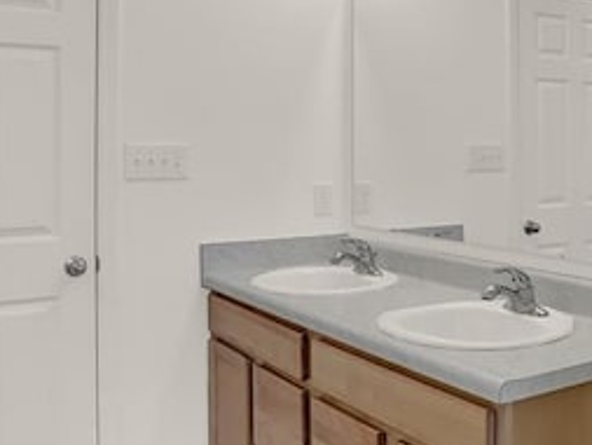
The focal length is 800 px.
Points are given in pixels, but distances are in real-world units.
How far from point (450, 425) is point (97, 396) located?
1.41 metres

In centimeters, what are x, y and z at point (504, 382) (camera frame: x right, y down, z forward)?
(38, 29, 142)

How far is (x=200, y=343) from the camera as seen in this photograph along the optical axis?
9.11ft

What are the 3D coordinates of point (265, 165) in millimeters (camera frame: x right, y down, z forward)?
(-94, -199, 2801)

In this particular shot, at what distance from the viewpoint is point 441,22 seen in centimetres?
240

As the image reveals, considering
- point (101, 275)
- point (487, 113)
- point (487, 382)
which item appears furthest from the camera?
point (101, 275)

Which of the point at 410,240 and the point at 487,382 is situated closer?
the point at 487,382

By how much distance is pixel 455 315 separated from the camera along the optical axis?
204 cm

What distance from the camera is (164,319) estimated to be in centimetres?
271

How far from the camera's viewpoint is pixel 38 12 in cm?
249

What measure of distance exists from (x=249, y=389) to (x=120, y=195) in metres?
0.72

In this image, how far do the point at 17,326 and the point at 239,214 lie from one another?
0.74m

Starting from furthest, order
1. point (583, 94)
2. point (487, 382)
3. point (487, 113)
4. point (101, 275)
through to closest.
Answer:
point (101, 275) → point (487, 113) → point (583, 94) → point (487, 382)

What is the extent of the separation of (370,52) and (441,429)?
1.52 metres

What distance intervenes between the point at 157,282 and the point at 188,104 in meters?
0.58

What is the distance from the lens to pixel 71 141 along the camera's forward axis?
255 centimetres

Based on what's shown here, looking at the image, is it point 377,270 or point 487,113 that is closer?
point 487,113

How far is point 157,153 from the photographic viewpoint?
2631 millimetres

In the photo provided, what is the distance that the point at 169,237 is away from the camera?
2682mm

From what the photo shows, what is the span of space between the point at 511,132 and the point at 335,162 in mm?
902

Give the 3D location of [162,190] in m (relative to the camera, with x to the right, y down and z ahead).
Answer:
(-0.41, -0.10, 2.66)

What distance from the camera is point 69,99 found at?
2.54m
